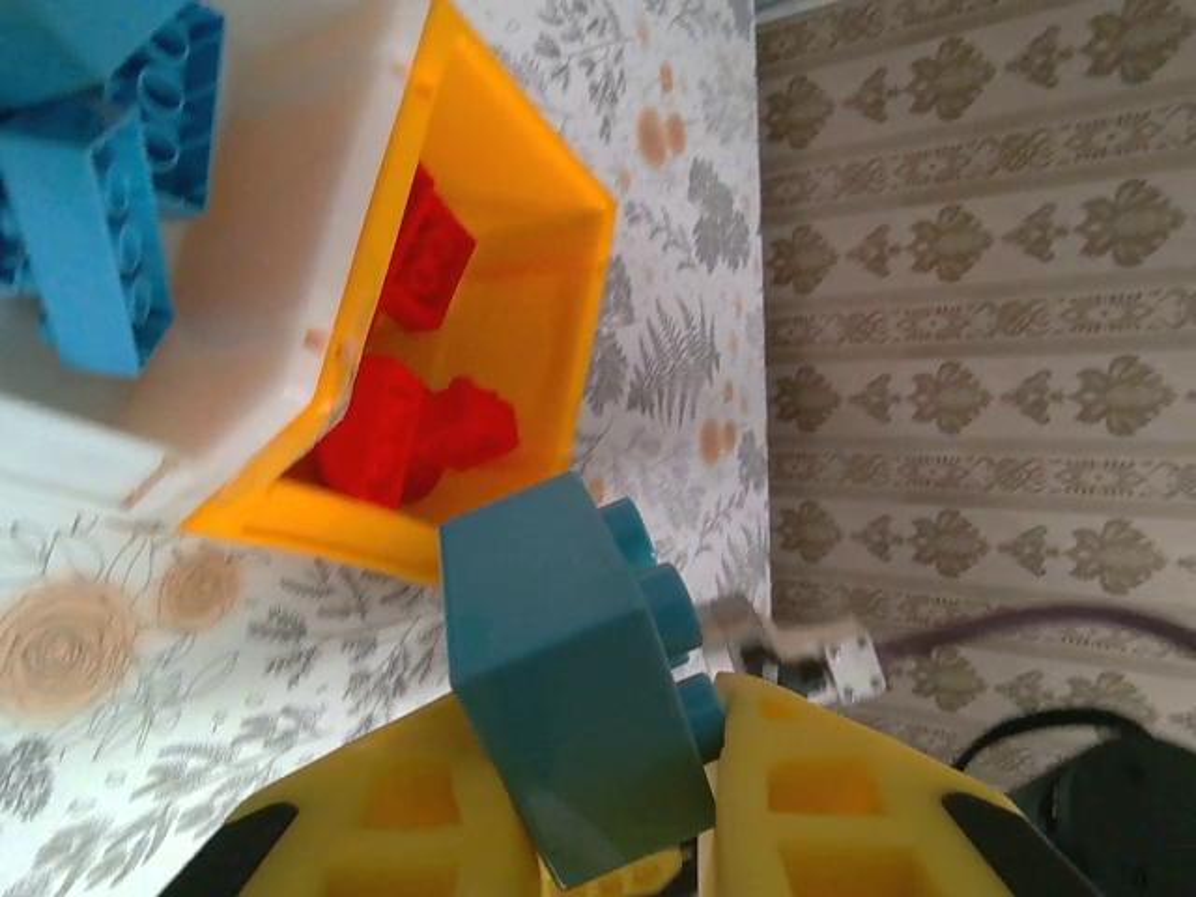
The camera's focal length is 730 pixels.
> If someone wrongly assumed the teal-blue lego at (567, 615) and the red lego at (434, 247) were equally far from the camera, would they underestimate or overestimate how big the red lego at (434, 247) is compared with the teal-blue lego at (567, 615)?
underestimate
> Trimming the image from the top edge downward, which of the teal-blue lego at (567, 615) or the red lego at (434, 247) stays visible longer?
the teal-blue lego
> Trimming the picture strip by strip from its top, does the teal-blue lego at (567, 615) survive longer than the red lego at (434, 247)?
yes
